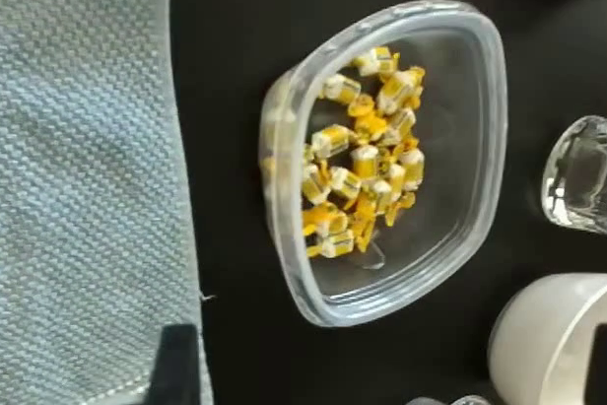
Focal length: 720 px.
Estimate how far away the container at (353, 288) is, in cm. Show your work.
Real size ≈ 16.2 cm
Opposite edges: (368, 17), (408, 303)
Apparent size = √((408 - 368)² + (303 - 17)²) = 289 px
Depth = focal length · real size / apparent size = 720 · 16.2 / 289 = 40.4 cm
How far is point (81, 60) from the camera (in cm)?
32.0
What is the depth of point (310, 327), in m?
0.471
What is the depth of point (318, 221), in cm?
42.5
